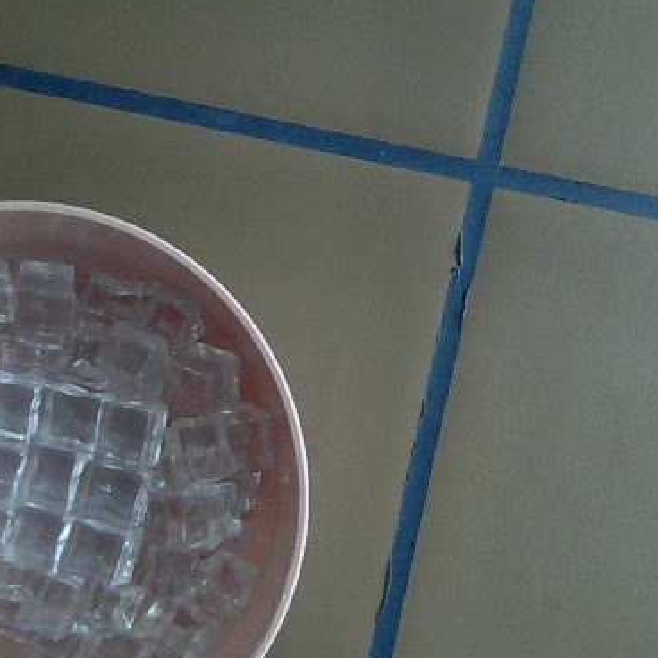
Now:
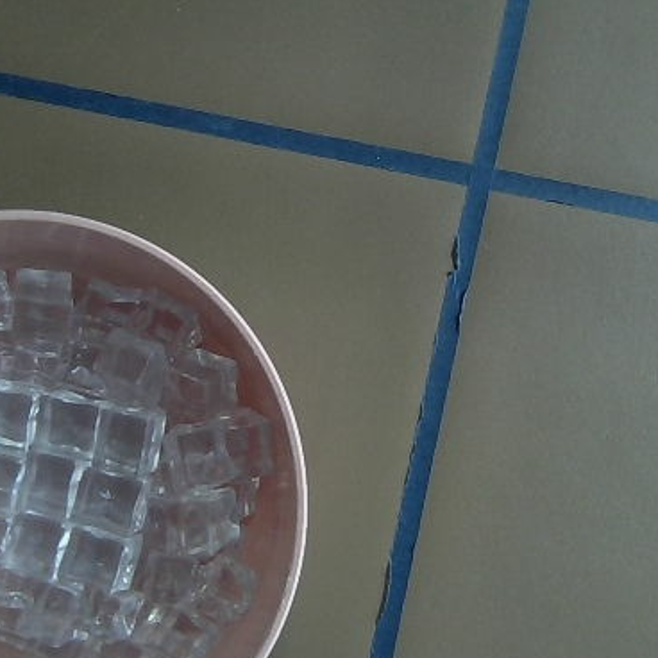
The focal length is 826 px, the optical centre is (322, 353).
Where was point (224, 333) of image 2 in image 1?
[227, 326]
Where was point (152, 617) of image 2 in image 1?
[152, 611]
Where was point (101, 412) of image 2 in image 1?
[102, 405]
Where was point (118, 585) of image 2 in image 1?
[119, 579]
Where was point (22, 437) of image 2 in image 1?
[23, 429]
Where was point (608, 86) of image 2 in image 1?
[614, 84]
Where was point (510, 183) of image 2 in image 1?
[514, 180]
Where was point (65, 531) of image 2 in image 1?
[65, 525]
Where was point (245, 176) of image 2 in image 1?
[249, 170]
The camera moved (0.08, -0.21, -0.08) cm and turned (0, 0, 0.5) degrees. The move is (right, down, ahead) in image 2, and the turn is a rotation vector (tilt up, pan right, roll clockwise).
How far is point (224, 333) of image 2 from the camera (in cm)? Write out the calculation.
Match in image 1: (227, 326)
Lens distortion: small
With the camera's turn undone = (227, 326) rotated by (0, 0, -0.5) degrees = (227, 327)
Shift in y = 327 - 333 = -6 px, too small to triangulate
Depth by eye ~ 31.8 cm
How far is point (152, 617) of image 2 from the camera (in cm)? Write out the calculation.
Match in image 1: (152, 611)
Lens distortion: small
With the camera's turn undone = (152, 611) rotated by (0, 0, -0.5) degrees = (154, 612)
Shift in y = 612 - 617 = -5 px, too small to triangulate
Depth by eye ~ 32.5 cm
